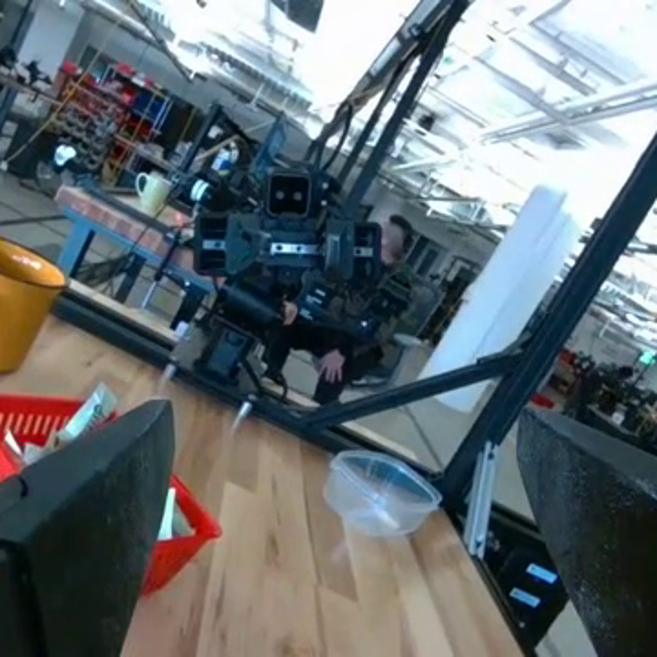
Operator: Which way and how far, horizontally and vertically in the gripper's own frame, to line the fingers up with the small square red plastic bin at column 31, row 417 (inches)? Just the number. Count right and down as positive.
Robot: [-7.8, 5.4]
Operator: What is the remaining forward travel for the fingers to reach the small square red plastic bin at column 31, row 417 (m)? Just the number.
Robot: 0.268
